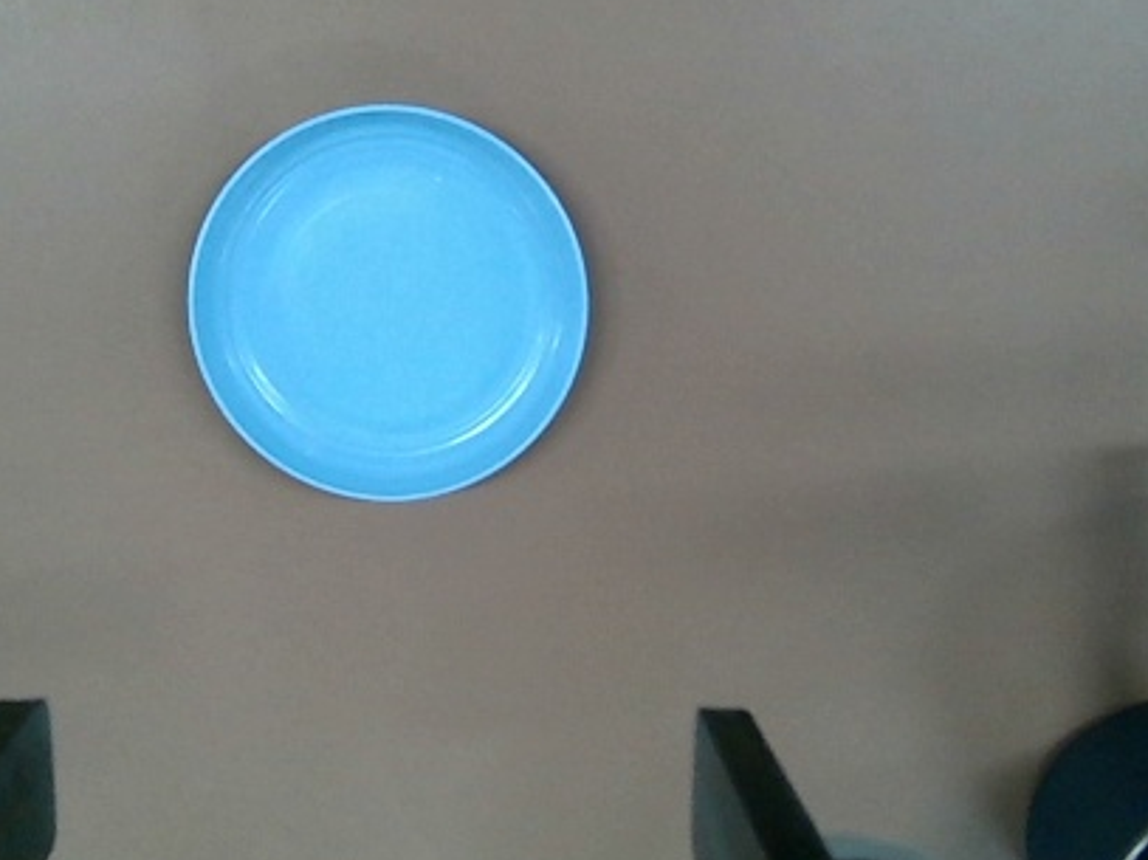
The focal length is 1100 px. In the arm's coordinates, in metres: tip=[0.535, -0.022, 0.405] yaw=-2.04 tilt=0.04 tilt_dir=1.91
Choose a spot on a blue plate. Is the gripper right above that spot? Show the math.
Blue plate: pixel (387, 274)
Going straight down, the gripper lands at: (448, 339)
Error right in the image ≈ -0.031 m
Error up in the image ≈ 0.033 m
Image right, in the arm's axes = (cos(yaw), sin(yaw)) = (cos(-2.04), sin(-2.04)) = (-0.452, -0.892)
Image up, in the arm's axes = (-sin(yaw), cos(yaw)) = (0.892, -0.452)
Move = error right × image right + error up × image up = -0.031 × (-0.452, -0.892) + 0.033 × (0.892, -0.452) = (0.043, 0.013) m
New position = tip + move = (0.535, -0.022) + (0.043, 0.013) = (0.578, -0.009) m
Length of the move = √(0.043² + 0.013²) = 0.045 m
Lined up (within 0.02 m)? 0.045 ≥ 0.02, so no
